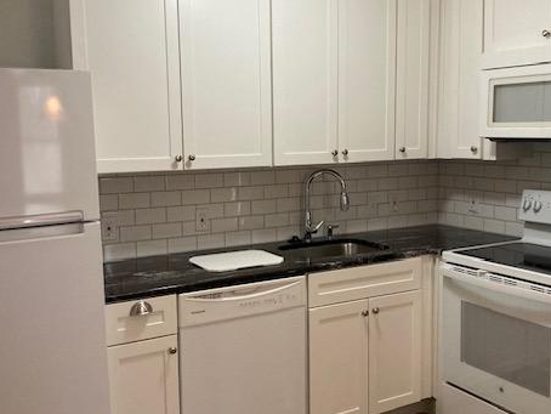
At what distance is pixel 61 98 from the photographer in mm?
2163

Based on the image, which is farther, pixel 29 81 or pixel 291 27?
pixel 291 27

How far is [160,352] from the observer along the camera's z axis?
100 inches

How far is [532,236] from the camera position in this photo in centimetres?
323

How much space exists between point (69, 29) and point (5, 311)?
1.14m

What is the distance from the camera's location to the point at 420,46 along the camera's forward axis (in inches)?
134

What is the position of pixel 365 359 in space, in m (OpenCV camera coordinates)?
(0.44, 0.74, 3.07)

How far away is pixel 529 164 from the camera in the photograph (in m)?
3.36

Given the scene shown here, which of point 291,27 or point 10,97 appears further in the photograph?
point 291,27

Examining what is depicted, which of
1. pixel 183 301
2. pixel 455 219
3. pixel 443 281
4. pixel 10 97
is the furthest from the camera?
pixel 455 219

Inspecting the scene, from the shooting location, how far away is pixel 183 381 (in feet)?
8.57

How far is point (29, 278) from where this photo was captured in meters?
2.15

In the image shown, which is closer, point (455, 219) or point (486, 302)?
point (486, 302)

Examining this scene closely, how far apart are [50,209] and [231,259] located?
1.01 meters

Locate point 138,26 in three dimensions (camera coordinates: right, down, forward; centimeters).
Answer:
(-57, -75, 267)

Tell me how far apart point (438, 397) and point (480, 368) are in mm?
383

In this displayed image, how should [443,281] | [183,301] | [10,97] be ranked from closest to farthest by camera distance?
[10,97] → [183,301] → [443,281]

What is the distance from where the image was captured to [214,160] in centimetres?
289

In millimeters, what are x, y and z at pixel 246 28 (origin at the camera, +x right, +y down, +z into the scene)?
(-129, -809, 2906)

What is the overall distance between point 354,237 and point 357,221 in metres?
0.17

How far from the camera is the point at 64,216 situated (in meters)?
2.19

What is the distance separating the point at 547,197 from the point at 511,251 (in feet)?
1.14

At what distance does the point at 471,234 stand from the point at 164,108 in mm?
1864
